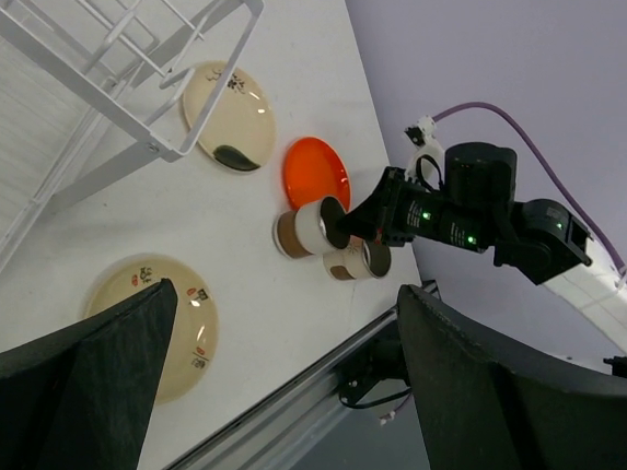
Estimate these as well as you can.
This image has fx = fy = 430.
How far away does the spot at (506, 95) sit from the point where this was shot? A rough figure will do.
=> About 31 in
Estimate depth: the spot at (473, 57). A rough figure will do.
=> About 32 in
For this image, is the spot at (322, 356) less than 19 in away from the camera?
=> Nope
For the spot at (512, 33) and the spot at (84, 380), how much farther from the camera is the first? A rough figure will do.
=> About 26 in
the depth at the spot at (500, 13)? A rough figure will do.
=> About 30 in
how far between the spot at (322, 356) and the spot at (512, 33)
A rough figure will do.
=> About 25 in
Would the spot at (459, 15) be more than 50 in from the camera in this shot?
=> Nope
